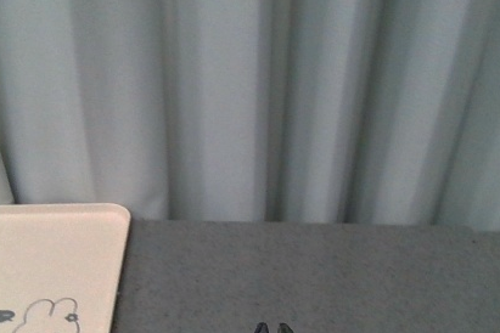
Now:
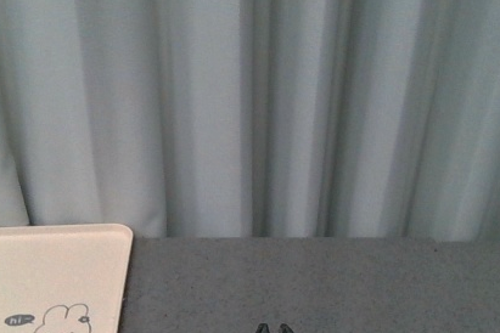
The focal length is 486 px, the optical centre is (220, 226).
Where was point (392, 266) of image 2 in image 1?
[425, 260]
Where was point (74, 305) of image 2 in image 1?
[61, 300]
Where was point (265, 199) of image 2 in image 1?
[281, 180]
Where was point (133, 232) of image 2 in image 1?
[130, 214]
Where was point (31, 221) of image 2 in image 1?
[15, 198]
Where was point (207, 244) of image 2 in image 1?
[214, 230]
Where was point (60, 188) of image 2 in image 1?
[48, 163]
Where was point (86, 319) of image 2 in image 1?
[74, 317]
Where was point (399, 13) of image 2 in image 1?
out of view
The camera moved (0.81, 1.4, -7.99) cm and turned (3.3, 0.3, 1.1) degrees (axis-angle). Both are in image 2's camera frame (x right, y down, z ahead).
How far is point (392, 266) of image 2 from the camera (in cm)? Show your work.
In image 1: (425, 260)
Lens distortion: small
Corrected for the turn = (425, 260) rotated by (-3.3, -0.3, -1.1) degrees = (424, 284)
Disparity in x = 424 − 392 = 32 px
Pixels from centre = 424 − 220 = 204 px
Depth = (focal length × move right − pixels from centre × move ahead) ÷ disparity = (486 × 0.81 − 204 × (-7.99)) ÷ 32 = (393.66 − (-1629.96)) ÷ 32 = 2023.62 ÷ 32 = 63.2 cm
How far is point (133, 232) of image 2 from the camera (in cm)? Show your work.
In image 1: (130, 214)
Lens distortion: small
Corrected for the turn = (130, 214) rotated by (-3.3, -0.3, -1.1) degrees = (127, 244)
Disparity in y = 244 − 232 = 12 px
Pixels from centre = 244 − 226 = 18 px
Depth = (focal length × move down − pixels from centre × move ahead) ÷ disparity = (486 × 1.4 − 18 × (-7.99)) ÷ 12 = (680.4 − (-143.82)) ÷ 12 = 824.22 ÷ 12 = 68.7 cm
